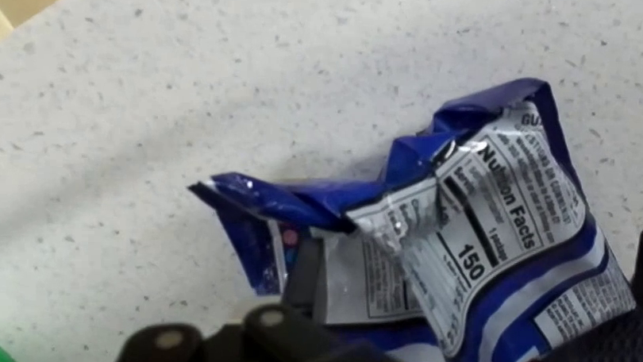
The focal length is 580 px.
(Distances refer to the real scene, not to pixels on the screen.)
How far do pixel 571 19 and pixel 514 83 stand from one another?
0.03 meters

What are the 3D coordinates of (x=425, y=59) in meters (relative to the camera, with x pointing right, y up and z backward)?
(0.038, 0.044, -0.209)

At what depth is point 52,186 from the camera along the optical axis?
0.775 feet

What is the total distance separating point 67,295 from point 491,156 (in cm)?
18.2

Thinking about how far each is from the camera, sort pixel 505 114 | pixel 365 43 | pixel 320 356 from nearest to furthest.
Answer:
pixel 320 356
pixel 505 114
pixel 365 43

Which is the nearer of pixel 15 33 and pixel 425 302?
pixel 425 302

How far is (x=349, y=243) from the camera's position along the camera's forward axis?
0.18 metres

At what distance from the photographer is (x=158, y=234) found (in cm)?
23.8

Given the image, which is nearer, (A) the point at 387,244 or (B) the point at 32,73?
(A) the point at 387,244

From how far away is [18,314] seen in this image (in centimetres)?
25.4

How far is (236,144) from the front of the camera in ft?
0.74

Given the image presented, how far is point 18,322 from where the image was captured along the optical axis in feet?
0.84

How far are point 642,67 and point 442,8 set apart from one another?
0.248ft

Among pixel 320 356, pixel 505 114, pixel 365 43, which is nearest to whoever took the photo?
pixel 320 356

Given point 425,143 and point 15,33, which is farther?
point 15,33

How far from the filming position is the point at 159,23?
21.5 cm

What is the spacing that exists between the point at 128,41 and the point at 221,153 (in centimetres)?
5.1

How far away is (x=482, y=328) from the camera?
18.4 centimetres

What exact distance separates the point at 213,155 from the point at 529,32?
0.12m

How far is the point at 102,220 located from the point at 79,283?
3.0 cm

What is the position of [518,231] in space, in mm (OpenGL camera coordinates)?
(61, -16, -176)

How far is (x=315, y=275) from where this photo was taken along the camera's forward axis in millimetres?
136

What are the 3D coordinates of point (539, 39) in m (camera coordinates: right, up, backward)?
(0.078, 0.051, -0.204)
